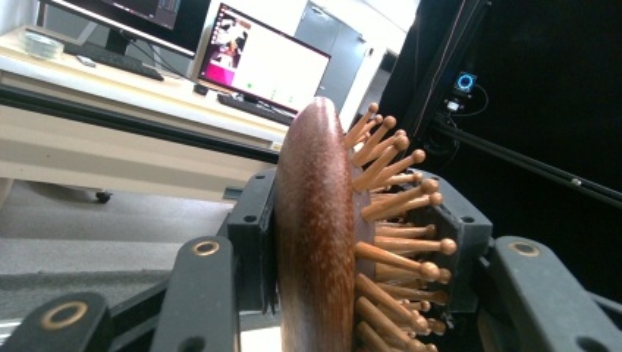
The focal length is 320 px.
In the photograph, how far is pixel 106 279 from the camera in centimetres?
121.9

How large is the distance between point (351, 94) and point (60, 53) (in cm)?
423.0

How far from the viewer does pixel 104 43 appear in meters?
1.47

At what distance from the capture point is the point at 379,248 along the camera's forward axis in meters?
0.08

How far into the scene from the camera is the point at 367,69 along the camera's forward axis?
476.1cm

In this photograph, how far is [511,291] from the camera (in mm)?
63

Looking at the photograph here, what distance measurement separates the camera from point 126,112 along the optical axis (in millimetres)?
1059

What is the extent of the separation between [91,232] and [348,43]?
13.265 feet

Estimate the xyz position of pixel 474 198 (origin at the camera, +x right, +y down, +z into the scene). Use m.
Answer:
(0.667, 0.094, 1.302)

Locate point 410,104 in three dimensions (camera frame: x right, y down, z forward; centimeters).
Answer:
(41.8, -30.3, 135.5)

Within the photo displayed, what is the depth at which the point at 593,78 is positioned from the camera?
1.00 m

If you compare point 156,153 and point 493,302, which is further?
point 156,153

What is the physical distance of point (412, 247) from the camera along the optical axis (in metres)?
0.09

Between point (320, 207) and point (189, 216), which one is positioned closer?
point (320, 207)

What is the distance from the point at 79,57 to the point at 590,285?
5.979ft

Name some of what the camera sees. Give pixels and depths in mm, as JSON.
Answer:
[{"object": "hairbrush", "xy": [316, 235], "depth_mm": 70}]

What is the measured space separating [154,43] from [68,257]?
957 mm

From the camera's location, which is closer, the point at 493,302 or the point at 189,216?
the point at 493,302
